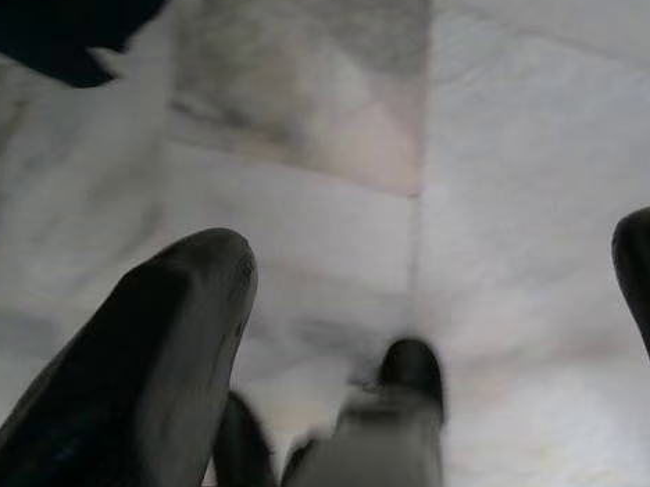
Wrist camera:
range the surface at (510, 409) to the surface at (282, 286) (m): 0.293
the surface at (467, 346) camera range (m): 0.621
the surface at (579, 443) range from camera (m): 0.595
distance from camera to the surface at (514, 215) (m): 0.624
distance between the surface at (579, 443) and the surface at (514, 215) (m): 0.262
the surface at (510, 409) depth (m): 0.609
